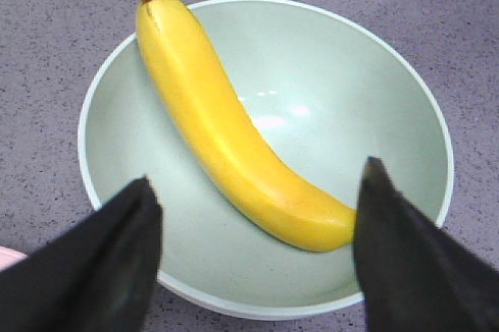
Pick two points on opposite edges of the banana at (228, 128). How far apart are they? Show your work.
Physical span ~ 16.9 cm
Endpoints: (136, 17), (328, 250)
Apparent span = sqrt((328 - 136)**2 + (250 - 17)**2) = 302 px
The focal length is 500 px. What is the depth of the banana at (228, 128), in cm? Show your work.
Depth = focal length * physical span / apparent span = 500 * 16.9 / 302 = 28.0 cm
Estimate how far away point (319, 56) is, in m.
0.339
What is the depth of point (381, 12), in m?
0.486
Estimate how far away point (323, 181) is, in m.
0.336
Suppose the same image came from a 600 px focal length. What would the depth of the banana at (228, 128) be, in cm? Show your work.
Depth = focal length * physical span / apparent span = 600 * 16.9 / 302 = 33.6 cm
